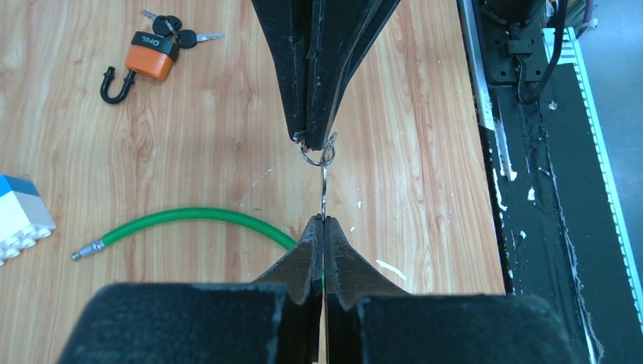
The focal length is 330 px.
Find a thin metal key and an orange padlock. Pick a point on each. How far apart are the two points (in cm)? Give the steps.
Thin metal key: at (188, 37), depth ≈ 36.9 cm
Orange padlock: at (152, 56), depth ≈ 34.6 cm
Gap across the image ≈ 4.2 cm
Depth gap = 36.9 − 34.6 = 2.3 cm
Distance = √(gap across the image² + depth gap²) = √(4.2² + 2.3²) = 4.8 cm
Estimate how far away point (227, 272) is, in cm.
31.8
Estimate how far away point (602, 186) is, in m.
0.34
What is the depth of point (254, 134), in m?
0.35
